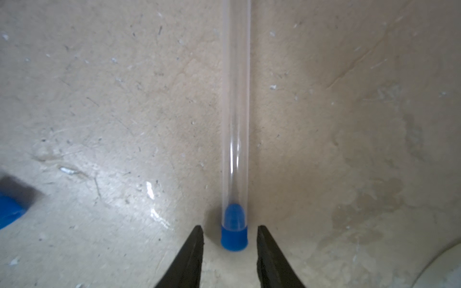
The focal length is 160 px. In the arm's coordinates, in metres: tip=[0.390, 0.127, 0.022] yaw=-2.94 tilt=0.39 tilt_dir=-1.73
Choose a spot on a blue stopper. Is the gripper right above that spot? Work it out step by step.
Blue stopper: pixel (234, 237)
Where the gripper would land: (230, 235)
Gap right in the image ≈ 0.001 m
Gap up in the image ≈ 0.001 m
Image right, in the arm's axes = (cos(yaw), sin(yaw)) = (cos(-2.94), sin(-2.94)) = (-0.980, -0.200)
Image up, in the arm's axes = (-sin(yaw), cos(yaw)) = (0.200, -0.980)
Move = gap right * image right + gap up * image up = 0.001 * (-0.980, -0.200) + 0.001 * (0.200, -0.980) = (-0.001, -0.001) m
Target = tip + move = (0.390, 0.127) + (-0.001, -0.001) = (0.389, 0.126) m
Length of the move = sqrt((-0.001)^2 + (-0.001)^2) = 0.001 m
Lined up (within 0.02 m)? 0.001 < 0.02, so yes
